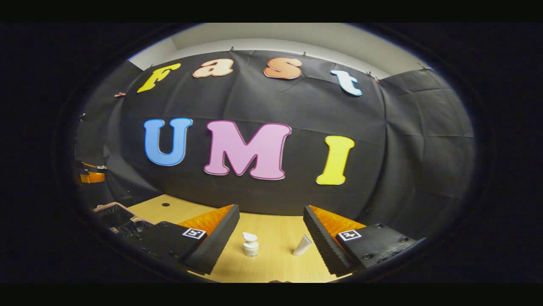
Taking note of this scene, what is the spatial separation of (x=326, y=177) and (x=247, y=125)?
464mm

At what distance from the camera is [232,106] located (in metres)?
0.49

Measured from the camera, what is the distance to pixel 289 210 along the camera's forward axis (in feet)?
2.13

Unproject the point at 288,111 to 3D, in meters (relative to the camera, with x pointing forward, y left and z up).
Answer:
(0.512, -0.071, 0.255)

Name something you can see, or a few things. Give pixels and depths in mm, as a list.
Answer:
- small white jar (250, 248): 293 mm
- white tube (302, 245): 342 mm

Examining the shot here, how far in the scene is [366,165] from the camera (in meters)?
0.60

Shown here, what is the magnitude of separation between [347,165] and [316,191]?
0.23 meters

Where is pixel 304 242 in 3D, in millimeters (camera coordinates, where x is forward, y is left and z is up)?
(335, -109, -299)

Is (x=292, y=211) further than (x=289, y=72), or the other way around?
(x=292, y=211)

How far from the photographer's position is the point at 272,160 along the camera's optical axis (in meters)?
0.56

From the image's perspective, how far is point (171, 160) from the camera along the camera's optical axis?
51.9cm

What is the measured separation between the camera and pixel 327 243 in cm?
6.7

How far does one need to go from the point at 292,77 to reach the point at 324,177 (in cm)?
58.2

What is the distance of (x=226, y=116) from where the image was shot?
0.50m

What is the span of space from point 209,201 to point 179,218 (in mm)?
226

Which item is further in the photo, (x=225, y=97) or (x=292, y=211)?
(x=292, y=211)

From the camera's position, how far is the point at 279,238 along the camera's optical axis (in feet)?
1.61
